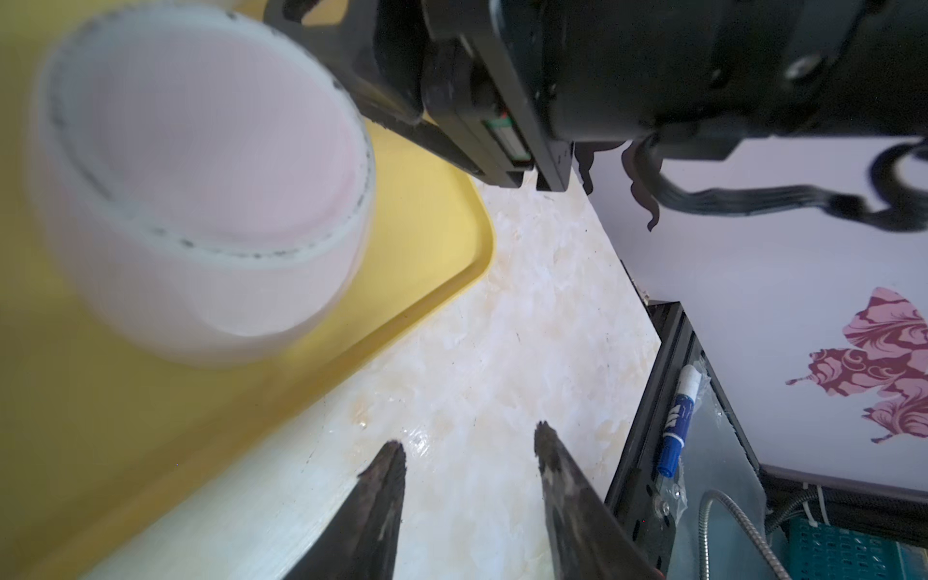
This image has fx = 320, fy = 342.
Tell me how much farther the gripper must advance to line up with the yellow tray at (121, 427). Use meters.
0.020 m along the approach axis.
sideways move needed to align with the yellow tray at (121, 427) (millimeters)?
That's 122 mm left.
